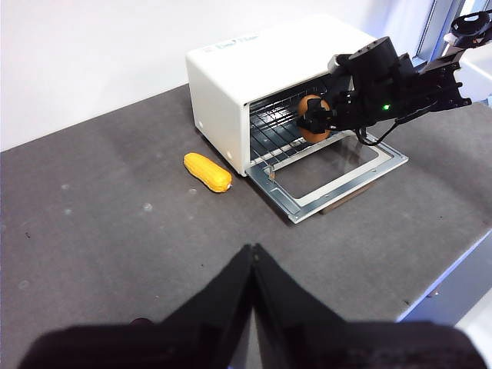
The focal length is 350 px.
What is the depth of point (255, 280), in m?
0.106
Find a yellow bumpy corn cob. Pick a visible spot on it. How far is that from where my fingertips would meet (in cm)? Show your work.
Where the fingertips would meet: pixel (254, 268), depth ≈ 12.3 cm
Yellow bumpy corn cob: pixel (214, 176), depth ≈ 67.4 cm
Ahead = object depth − fingertip depth = 67.4 − 12.3 = 55.1 cm
Right of the fingertips ≈ -7.4 cm
Down from the fingertips ≈ -4.6 cm
Straight-line distance = √(ahead² + right² + down²) = √(55.1² + (-7.4)² + (-4.6)²) = 55.8 cm
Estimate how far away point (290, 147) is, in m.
0.741
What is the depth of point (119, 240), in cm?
62.0
